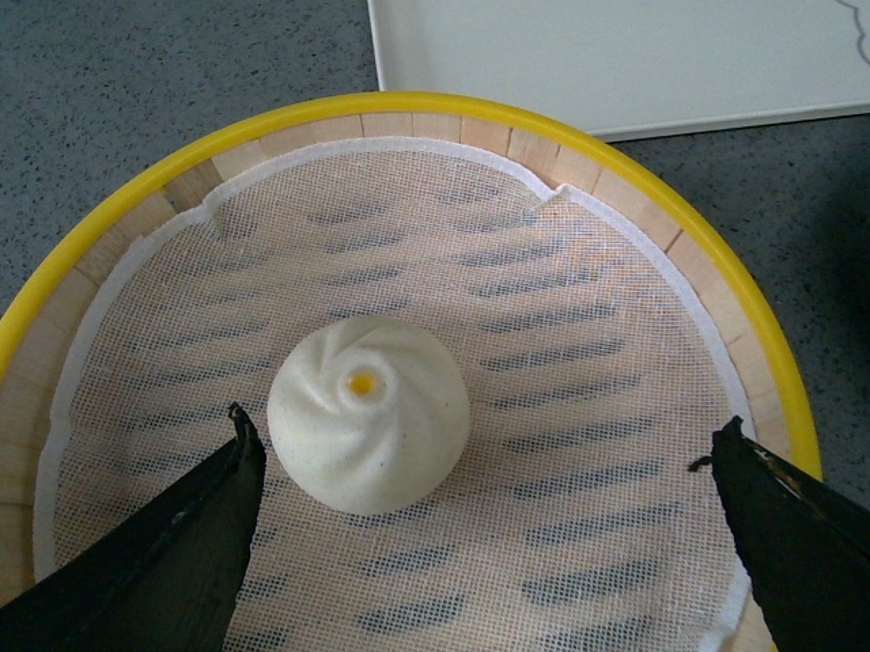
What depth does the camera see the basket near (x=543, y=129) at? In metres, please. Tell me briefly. The basket near (x=543, y=129) is at a depth of 0.173 metres.
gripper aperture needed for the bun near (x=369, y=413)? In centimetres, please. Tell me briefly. The physical width of the bun near (x=369, y=413) comes out to 5.3 centimetres.
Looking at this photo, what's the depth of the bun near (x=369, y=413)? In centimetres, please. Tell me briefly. In camera coordinates, the bun near (x=369, y=413) has a depth of 13.2 centimetres.
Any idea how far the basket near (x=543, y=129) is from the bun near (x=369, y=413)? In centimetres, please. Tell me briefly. The Euclidean distance from the basket near (x=543, y=129) to the bun near (x=369, y=413) measures 10.7 centimetres.
